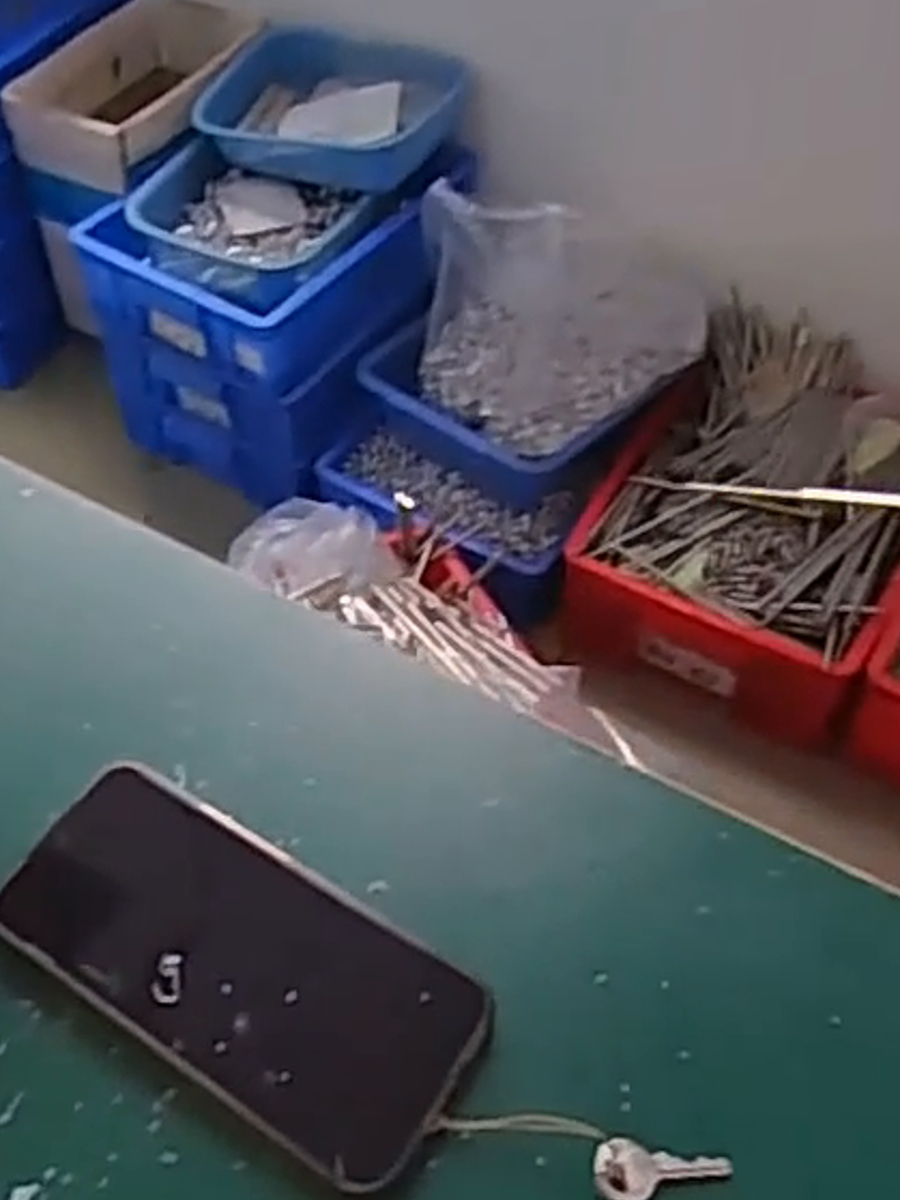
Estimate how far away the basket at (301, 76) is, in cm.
150.1
